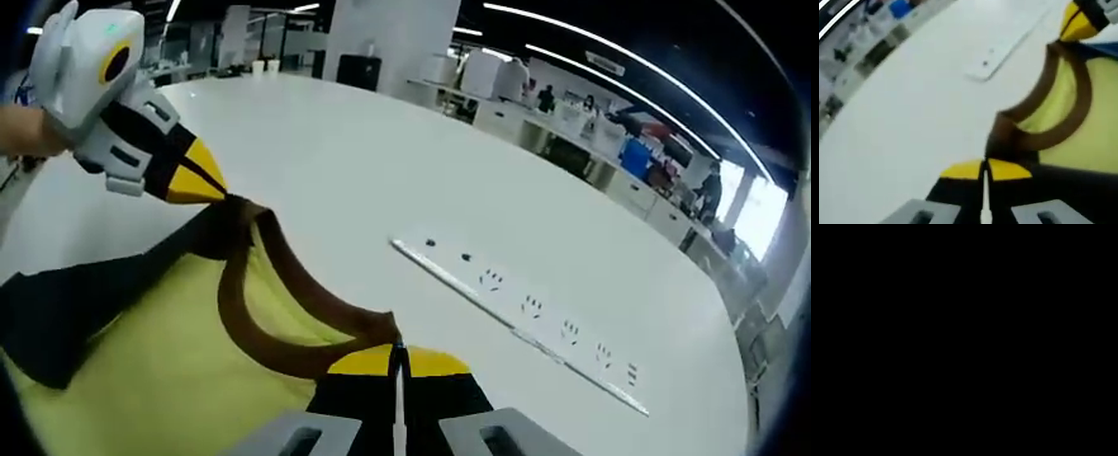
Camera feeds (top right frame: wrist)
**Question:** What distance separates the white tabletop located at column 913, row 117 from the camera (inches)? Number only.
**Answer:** 11

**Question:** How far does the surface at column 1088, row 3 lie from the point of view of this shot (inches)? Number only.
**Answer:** 5

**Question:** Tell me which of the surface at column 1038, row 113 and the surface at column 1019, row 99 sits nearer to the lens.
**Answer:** surface at column 1038, row 113

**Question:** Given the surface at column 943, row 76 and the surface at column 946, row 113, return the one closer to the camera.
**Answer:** surface at column 946, row 113

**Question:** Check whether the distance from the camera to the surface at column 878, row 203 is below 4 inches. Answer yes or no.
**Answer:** No

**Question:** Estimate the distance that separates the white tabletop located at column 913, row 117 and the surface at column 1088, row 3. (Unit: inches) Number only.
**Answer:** 12

